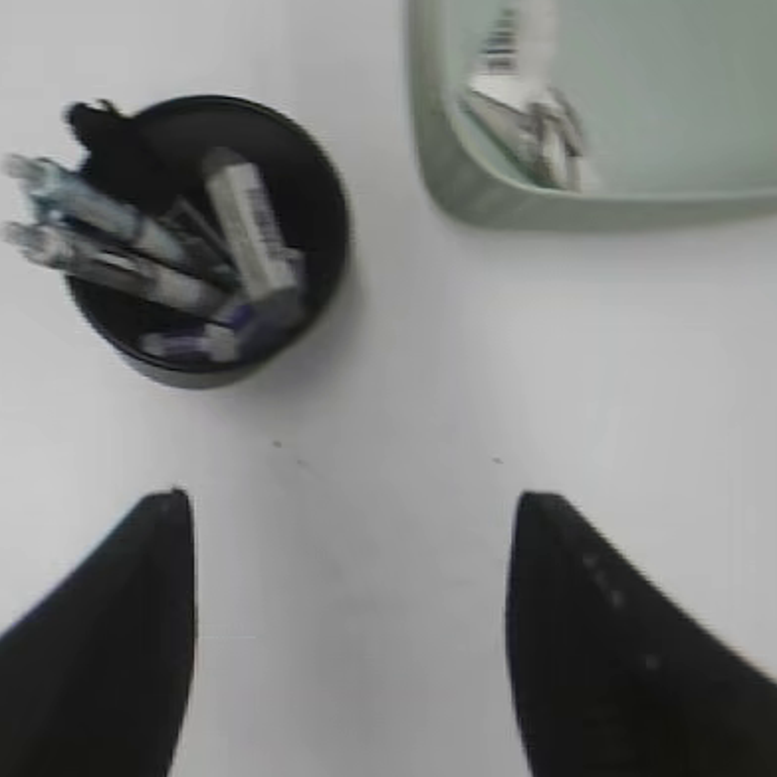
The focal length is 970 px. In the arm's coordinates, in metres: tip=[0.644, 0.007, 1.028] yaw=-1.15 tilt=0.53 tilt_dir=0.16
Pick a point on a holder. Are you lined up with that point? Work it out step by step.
Holder: at (207, 240)
Going straight down, the gripper lands at: (237, 490)
Error right in the picture ≈ -0.016 m
Error up in the picture ≈ 0.083 m
Picture right, in the arm's axes = (cos(yaw), sin(yaw)) = (cos(-1.15), sin(-1.15)) = (0.408, -0.913)
Picture up, in the arm's axes = (-sin(yaw), cos(yaw)) = (0.913, 0.408)
Move = error right * picture right + error up * picture up = -0.016 * (0.408, -0.913) + 0.083 * (0.913, 0.408) = (0.069, 0.048) m
Goal = tip + move = (0.644, 0.007) + (0.069, 0.048) = (0.713, 0.055) m
Distance to move = sqrt(0.069^2 + 0.048^2) = 0.084 m
Lined up (within 0.02 m)? 0.084 >= 0.02, so no
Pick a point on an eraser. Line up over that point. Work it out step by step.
Eraser: at (246, 222)
Going straight down, the gripper lands at: (237, 490)
Error right in the picture ≈ -0.004 m
Error up in the picture ≈ 0.084 m
Picture right, in the arm's axes = (cos(yaw), sin(yaw)) = (cos(-1.15), sin(-1.15)) = (0.408, -0.913)
Picture up, in the arm's axes = (-sin(yaw), cos(yaw)) = (0.913, 0.408)
Move = error right * picture right + error up * picture up = -0.004 * (0.408, -0.913) + 0.084 * (0.913, 0.408) = (0.075, 0.038) m
Goal = tip + move = (0.644, 0.007) + (0.075, 0.038) = (0.719, 0.045) m
Distance to move = sqrt(0.075^2 + 0.038^2) = 0.084 m
Lined up to begin with (within 0.02 m)? 0.084 >= 0.02, so no
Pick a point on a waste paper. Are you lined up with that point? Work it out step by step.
Waste paper: at (528, 98)
Going straight down, the gripper lands at: (237, 490)
Error right in the picture ≈ 0.116 m
Error up in the picture ≈ 0.159 m
Picture right, in the arm's axes = (cos(yaw), sin(yaw)) = (cos(-1.15), sin(-1.15)) = (0.408, -0.913)
Picture up, in the arm's axes = (-sin(yaw), cos(yaw)) = (0.913, 0.408)
Move = error right * picture right + error up * picture up = 0.116 * (0.408, -0.913) + 0.159 * (0.913, 0.408) = (0.192, -0.041) m
Goal = tip + move = (0.644, 0.007) + (0.192, -0.041) = (0.836, -0.034) m
Distance to move = sqrt(0.192^2 + (-0.041)^2) = 0.196 m
Lined up (within 0.02 m)? 0.196 >= 0.02, so no
